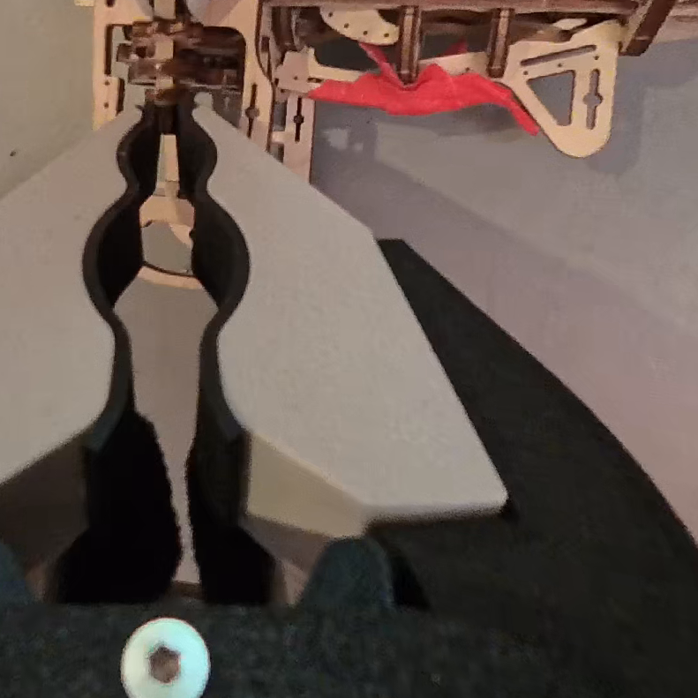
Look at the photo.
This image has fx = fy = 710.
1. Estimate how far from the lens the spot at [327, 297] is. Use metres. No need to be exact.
Its depth is about 0.09 metres.
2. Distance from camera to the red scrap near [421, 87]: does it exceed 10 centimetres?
yes
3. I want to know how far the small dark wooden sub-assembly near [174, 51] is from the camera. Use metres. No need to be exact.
Roughly 0.13 metres.
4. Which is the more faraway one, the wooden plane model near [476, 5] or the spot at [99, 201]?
I'd go with the wooden plane model near [476, 5].
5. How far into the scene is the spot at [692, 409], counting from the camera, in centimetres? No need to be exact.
Roughly 20 centimetres from the viewpoint.
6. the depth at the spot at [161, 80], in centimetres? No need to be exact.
The depth is 13 centimetres.
